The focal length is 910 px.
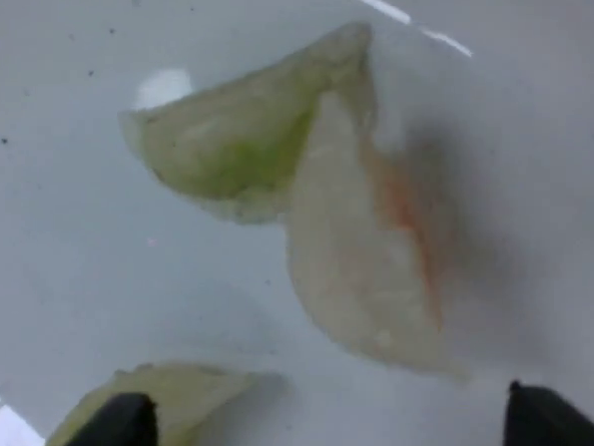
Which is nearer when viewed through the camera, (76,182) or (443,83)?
(443,83)

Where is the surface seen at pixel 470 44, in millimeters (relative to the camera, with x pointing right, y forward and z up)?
(29, 150, 29)

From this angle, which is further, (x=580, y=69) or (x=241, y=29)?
(x=241, y=29)

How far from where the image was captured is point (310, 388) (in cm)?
17.1

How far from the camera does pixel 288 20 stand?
161 millimetres

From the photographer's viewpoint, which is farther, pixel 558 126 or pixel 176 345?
pixel 176 345

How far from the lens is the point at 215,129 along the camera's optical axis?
0.539ft

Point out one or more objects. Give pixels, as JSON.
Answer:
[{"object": "pinkish dumpling", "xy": [362, 258]}]

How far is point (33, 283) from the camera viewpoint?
184mm

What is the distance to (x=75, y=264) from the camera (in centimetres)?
18.1

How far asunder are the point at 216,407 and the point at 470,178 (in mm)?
64

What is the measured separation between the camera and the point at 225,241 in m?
0.17

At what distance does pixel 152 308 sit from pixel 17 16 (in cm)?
6.2

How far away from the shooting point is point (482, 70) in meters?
0.15

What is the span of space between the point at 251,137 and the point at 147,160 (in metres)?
0.02

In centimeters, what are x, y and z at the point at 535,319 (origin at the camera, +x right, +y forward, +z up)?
(4.1, 15.8, -1.7)

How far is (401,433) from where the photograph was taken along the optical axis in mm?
168
